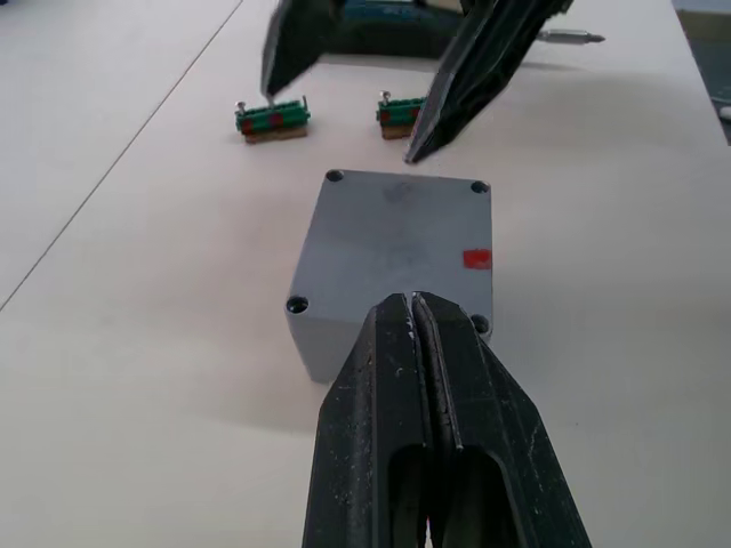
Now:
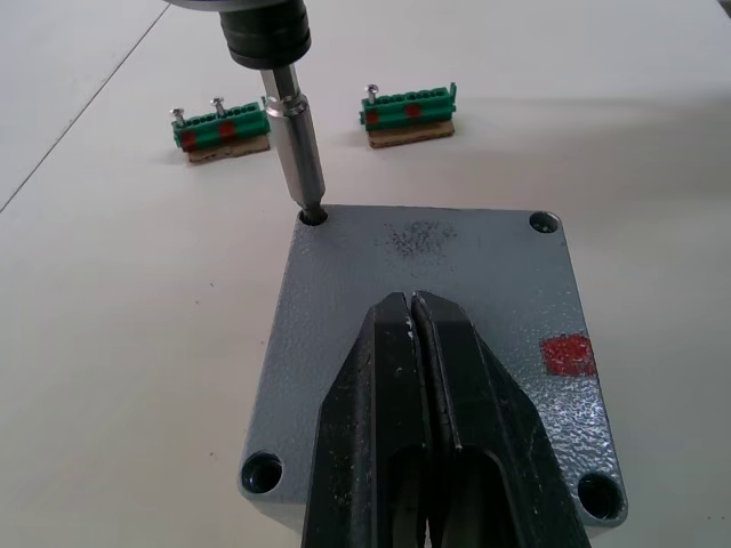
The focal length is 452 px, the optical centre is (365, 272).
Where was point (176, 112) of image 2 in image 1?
[239, 104]
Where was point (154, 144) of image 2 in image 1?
[220, 129]
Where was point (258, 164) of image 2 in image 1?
[298, 147]
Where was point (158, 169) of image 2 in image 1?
[222, 147]
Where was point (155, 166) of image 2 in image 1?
[220, 145]
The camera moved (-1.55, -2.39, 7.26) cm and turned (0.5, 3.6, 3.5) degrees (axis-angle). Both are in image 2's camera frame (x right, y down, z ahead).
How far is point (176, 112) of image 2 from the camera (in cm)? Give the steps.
Match in image 1: (239, 104)
Lens distortion: small
With the camera's turn undone = (239, 104) rotated by (-0.5, -3.6, -3.5) degrees = (198, 114)
Shift in x = 198 - 176 = 22 px
Pixels from centre = 198 - 365 = -167 px
Depth = (focal length * move right - pixels from centre * move ahead) / shift = (452 * (-1.55) - (-167) * 7.26) / 22 = (-700.6 - (-1212.42)) / 22 = 511.82 / 22 = 23.3 cm
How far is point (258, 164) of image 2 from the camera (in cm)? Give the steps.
Match in image 1: (298, 147)
Lens distortion: small
With the camera's turn undone = (298, 147) rotated by (-0.5, -3.6, -3.5) degrees = (261, 155)
Shift in y = 155 - 164 = -9 px, too small to triangulate
Depth by eye ~ 24.3 cm
